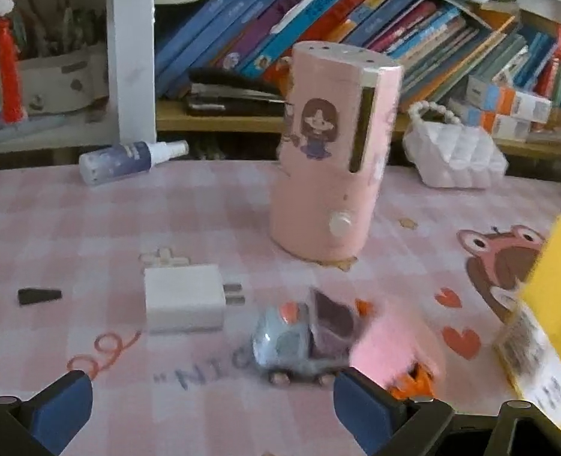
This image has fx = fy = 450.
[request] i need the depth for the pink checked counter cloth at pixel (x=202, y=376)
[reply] around 254 mm
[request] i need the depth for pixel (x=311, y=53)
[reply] around 293 mm
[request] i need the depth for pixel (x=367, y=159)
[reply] around 318 mm
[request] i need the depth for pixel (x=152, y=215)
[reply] around 389 mm
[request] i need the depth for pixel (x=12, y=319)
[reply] around 263 mm
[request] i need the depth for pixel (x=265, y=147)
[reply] around 552 mm
